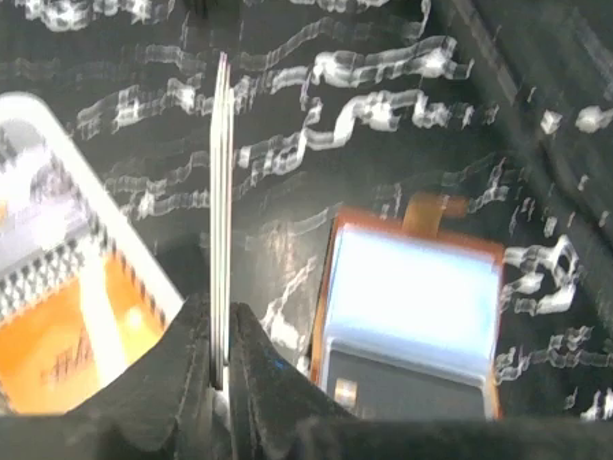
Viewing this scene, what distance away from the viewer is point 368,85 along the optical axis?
412mm

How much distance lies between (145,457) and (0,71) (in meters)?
0.393

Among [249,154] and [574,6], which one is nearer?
[249,154]

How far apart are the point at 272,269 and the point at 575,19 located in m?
0.306

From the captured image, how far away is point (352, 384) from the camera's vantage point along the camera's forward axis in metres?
0.309

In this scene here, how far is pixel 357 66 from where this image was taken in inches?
16.39

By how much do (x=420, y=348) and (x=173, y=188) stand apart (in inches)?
6.72

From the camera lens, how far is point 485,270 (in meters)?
0.359

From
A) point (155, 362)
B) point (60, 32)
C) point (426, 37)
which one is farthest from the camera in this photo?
point (426, 37)

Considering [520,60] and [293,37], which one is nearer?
[293,37]

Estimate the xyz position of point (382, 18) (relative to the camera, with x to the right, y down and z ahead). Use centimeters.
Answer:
(5.3, -15.1, 43.7)

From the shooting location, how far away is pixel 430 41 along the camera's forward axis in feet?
1.432

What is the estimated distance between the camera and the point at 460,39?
1.453ft

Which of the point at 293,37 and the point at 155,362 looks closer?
the point at 155,362

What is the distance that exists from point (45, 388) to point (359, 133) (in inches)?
9.65

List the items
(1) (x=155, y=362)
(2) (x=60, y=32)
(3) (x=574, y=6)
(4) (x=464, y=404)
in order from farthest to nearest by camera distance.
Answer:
1. (3) (x=574, y=6)
2. (2) (x=60, y=32)
3. (4) (x=464, y=404)
4. (1) (x=155, y=362)

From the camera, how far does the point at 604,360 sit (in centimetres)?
36.5

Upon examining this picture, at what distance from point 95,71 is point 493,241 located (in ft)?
0.907

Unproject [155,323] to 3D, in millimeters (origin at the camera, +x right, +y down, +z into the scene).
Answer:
(-81, 50, 308)

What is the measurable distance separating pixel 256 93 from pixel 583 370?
10.21 inches

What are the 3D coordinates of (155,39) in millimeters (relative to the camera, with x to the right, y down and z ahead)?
(-104, -130, 396)

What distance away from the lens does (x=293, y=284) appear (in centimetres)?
34.7

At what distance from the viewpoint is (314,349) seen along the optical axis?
0.323m
